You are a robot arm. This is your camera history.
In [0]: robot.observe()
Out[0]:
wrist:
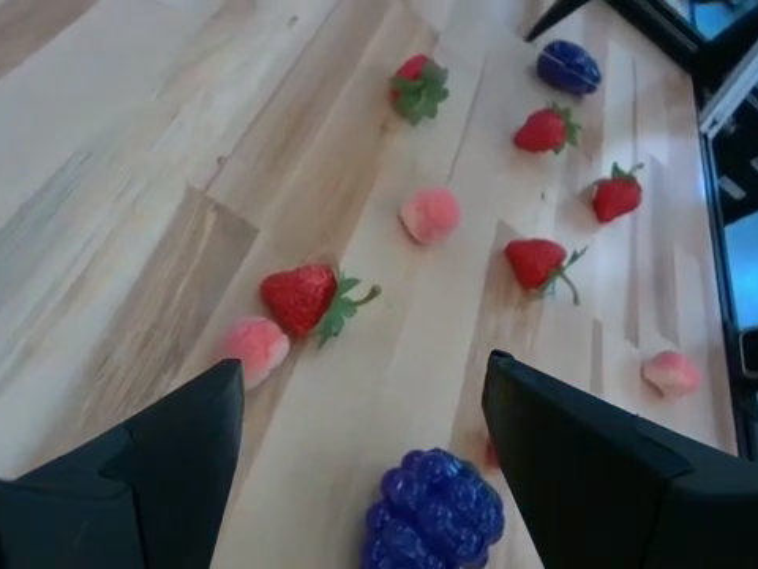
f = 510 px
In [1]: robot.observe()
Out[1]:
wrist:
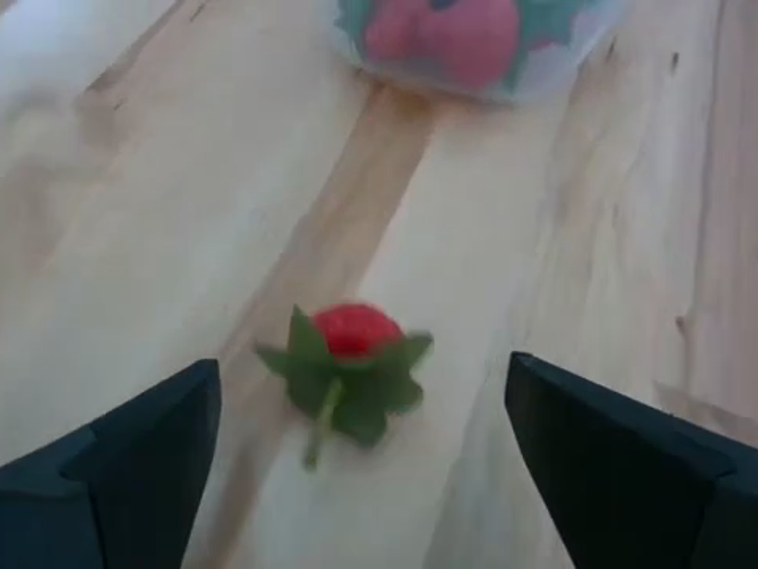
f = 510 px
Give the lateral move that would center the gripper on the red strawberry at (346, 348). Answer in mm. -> 2 mm to the left.
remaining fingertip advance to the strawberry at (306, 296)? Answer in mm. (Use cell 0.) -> 112 mm.
